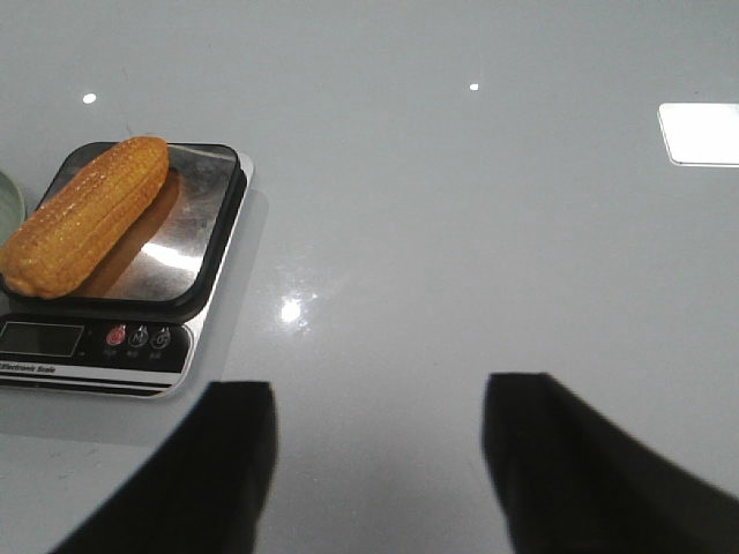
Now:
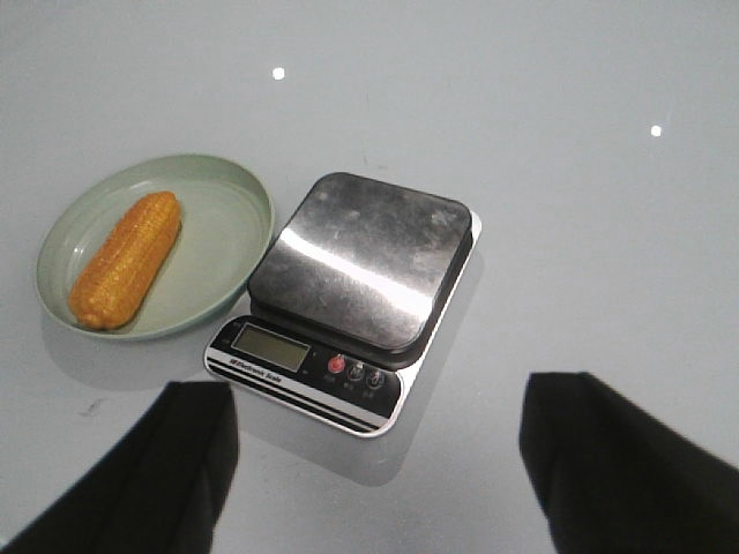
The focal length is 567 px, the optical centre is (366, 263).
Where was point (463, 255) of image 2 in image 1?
[237, 194]
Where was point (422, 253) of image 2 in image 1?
[191, 202]
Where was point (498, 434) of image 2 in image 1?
[301, 357]
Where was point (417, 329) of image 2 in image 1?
[196, 276]
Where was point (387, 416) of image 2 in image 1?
[178, 370]
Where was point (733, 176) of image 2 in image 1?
[480, 73]
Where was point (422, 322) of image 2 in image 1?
[200, 268]
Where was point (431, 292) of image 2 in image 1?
[205, 237]
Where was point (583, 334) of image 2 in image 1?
[369, 243]
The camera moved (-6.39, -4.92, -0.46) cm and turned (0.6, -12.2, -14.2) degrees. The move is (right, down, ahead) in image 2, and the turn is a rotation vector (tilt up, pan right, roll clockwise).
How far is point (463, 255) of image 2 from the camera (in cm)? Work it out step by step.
In image 1: (237, 194)
Lens distortion: small
Without the rotation = (237, 194) rotated by (-0.6, 12.2, 14.2) degrees = (378, 187)
Disparity in x = 378 - 463 = -85 px
Pixels from centre = 378 - 366 = 12 px
Depth = (focal length * move right - pixels from centre * move ahead) / disparity = (567 * (-6.39) - 12 * (-0.46)) / (-85) = (-3623.13 - (-5.52)) / (-85) = -3617.61 / (-85) = 42.6 cm
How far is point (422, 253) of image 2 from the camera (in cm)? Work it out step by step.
In image 1: (191, 202)
Lens distortion: small
Without the rotation = (191, 202) rotated by (-0.6, 12.2, 14.2) degrees = (334, 185)
Disparity in x = 334 - 422 = -88 px
Pixels from centre = 334 - 366 = -32 px
Depth = (focal length * move right - pixels from centre * move ahead) / disparity = (567 * (-6.39) - (-32) * (-0.46)) / (-88) = (-3623.13 - 14.72) / (-88) = -3637.85 / (-88) = 41.3 cm
